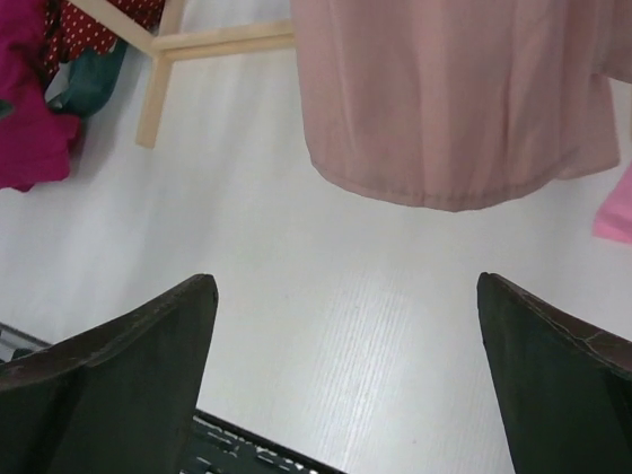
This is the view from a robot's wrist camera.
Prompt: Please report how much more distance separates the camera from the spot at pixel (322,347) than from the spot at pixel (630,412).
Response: About 0.458 m

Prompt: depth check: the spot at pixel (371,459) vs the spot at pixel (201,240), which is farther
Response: The spot at pixel (201,240)

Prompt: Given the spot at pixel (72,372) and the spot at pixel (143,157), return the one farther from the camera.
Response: The spot at pixel (143,157)

